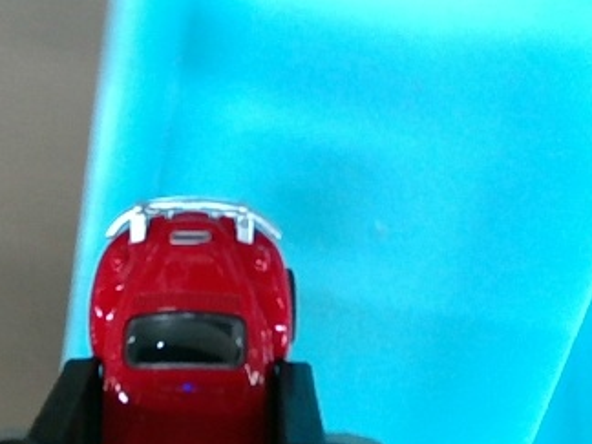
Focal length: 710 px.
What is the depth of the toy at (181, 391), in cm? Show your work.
Physical span ~ 3.4 cm
Endpoints: (103, 391), (269, 391)
Apparent span = 269 - 103 = 166 px
Distance = focal length * physical span / apparent span = 710 * 3.4 / 166 = 14.5 cm
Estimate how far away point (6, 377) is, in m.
0.37
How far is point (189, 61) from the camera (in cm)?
32.1
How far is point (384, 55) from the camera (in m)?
0.32
